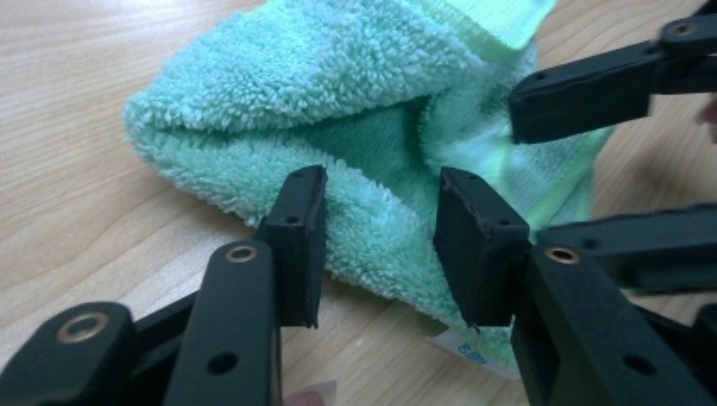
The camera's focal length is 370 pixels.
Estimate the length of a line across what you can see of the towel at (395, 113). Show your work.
Real size ≈ 13.7 cm
Opposite edges: (221, 22), (587, 213)
Size in the image = sqrt((587 - 221)^2 + (213 - 22)^2) = 413 px
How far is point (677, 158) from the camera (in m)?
0.176
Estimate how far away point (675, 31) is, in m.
0.108
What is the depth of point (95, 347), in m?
0.052
